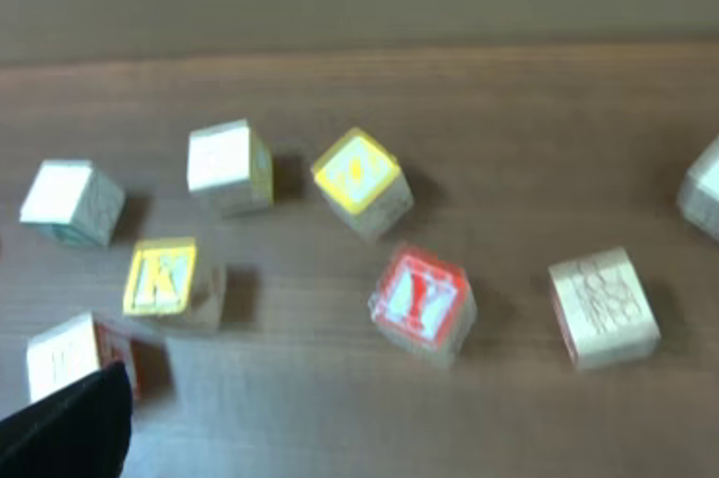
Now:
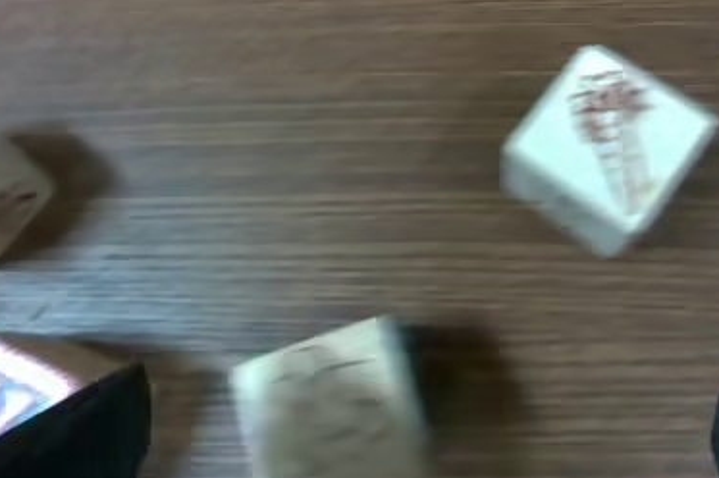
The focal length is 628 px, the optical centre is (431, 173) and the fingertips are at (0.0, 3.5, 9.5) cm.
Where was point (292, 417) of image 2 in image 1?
[587, 304]
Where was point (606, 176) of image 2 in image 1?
out of view
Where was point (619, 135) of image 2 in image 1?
out of view
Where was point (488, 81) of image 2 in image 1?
[665, 158]
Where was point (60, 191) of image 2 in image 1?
[416, 203]
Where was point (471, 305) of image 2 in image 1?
[663, 277]
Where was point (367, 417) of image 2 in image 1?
[625, 307]
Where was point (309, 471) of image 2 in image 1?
[598, 331]
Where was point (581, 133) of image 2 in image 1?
out of view
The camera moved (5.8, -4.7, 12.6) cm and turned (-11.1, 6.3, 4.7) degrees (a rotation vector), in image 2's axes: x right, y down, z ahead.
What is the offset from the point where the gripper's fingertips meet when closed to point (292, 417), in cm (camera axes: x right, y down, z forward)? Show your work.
In image 1: (587, 304)
Lens distortion: small
Without the rotation = (587, 304) rotated by (11.1, -6.3, -4.7) degrees = (518, 169)
Shift in y = 169 - 417 = -248 px
Pixels from centre = 169 - 173 = -4 px
Depth = (focal length · move down - pixels from centre · move ahead) / shift = (628 · (-4.7) - (-4) · 12.6) / (-248) = (-2951.6 - (-50.4)) / (-248) = -2901.2 / (-248) = 11.7 cm
Right of the camera = (x - centre x) · depth / focal length = (292 - 431) · 11.7 / 628 = -2.6 cm
Down from the camera = (y - centre y) · depth / focal length = (417 - 173) · 11.7 / 628 = 4.5 cm
Offset = (right, down, depth) - fingertips = (-2.6, 4.5, 11.7) - (0.0, 3.5, 9.5) = (-2.6, 1.0, 2.2) cm
Between the fingers? no
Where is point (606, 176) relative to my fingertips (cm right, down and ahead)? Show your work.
In image 1: out of view, so can't triangulate
Estimated depth ≈ 12.2 cm
Right of the camera = (x - centre x) · depth / focal length = (606 - 431) · 12.2 / 628 = 3.4 cm
Down from the camera = (y - centre y) · depth / focal length = (176 - 173) · 12.2 / 628 = 0.1 cm
Offset = (right, down, depth) - fingertips = (3.4, 0.1, 12.2) - (0.0, 3.5, 9.5) = (3.4, -3.4, 2.7) cm
Between the fingers? no
